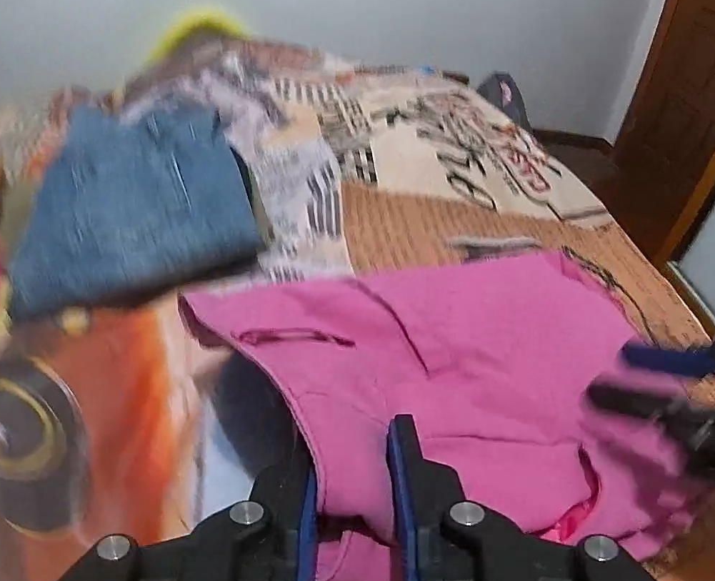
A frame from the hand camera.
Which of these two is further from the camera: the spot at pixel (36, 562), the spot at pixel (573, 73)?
spot at pixel (573, 73)
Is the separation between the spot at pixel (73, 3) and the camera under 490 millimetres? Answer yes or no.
no
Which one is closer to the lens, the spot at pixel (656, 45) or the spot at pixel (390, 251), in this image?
spot at pixel (390, 251)
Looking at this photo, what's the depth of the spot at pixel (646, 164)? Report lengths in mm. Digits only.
1893
